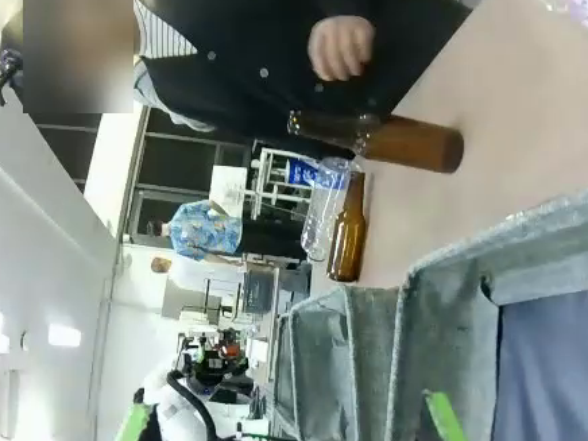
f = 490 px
Comparing the blue can at (304, 175) with the Can basket at (441, 327), the nearer to the camera is the Can basket.
The z-distance from the camera to point (571, 85) is 33.8 cm.
Seen from the camera, point (153, 260) lies at a depth of 550.5 cm.
In the real scene, the blue can at (304, 175) and the Can basket at (441, 327) are separated by 63.7 cm, point to point.
Comparing point (482, 80) and point (95, 313), the more distant object is point (95, 313).
